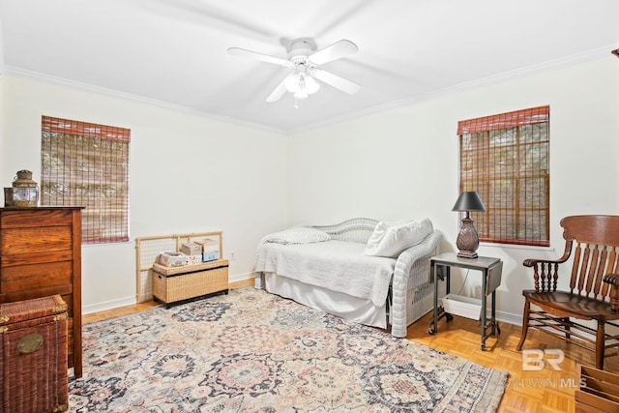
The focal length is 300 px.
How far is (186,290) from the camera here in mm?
3498

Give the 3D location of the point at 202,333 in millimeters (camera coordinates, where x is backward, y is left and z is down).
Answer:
(-2770, 974, 1155)

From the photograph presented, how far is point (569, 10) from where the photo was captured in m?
2.01

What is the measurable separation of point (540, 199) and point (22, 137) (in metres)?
4.99

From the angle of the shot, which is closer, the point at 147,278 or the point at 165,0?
the point at 165,0

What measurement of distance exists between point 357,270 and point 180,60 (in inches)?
99.8

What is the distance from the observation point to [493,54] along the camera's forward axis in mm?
2623

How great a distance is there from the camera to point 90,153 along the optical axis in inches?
131

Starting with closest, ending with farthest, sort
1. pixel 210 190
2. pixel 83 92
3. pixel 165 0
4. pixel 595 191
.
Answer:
pixel 165 0 < pixel 595 191 < pixel 83 92 < pixel 210 190

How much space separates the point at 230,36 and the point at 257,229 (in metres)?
3.06

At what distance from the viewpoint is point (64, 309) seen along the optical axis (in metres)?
1.81

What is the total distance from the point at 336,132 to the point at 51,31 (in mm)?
3278

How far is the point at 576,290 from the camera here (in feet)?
8.93

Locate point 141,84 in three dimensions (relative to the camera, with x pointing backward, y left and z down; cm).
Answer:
(-325, 179, -130)

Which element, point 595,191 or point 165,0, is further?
point 595,191

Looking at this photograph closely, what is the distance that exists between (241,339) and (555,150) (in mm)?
3307

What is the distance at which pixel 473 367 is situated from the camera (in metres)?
2.20

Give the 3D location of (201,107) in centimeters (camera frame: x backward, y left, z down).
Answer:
(-404, 143, -131)

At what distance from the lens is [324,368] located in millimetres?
2193

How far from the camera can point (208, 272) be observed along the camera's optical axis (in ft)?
12.2

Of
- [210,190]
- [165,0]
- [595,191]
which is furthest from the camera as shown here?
[210,190]

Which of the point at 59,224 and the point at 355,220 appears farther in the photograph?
the point at 355,220

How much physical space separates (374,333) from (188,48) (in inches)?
116
